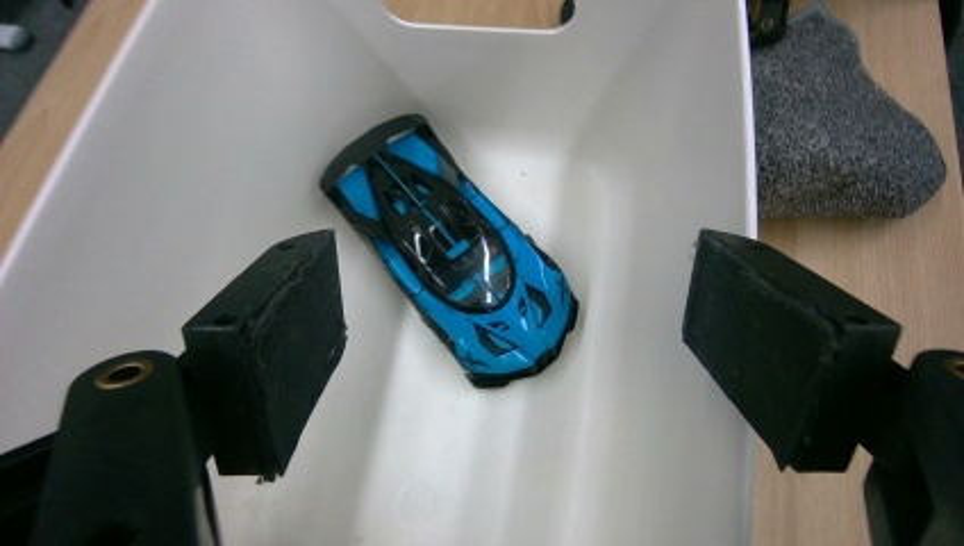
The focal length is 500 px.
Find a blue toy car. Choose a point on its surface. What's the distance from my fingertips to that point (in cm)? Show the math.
Where the fingertips would meet: pixel (526, 282), depth ≈ 11.2 cm
Blue toy car: pixel (483, 285), depth ≈ 23.1 cm
Ahead = object depth − fingertip depth = 23.1 − 11.2 = 11.9 cm
Right of the fingertips ≈ -0.9 cm
Down from the fingertips ≈ 0.4 cm
Straight-line distance = √(ahead² + right² + down²) = √(11.9² + (-0.9)² + 0.4²) = 11.9 cm
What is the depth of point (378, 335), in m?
0.262
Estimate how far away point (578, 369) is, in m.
0.250
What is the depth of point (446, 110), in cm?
26.8
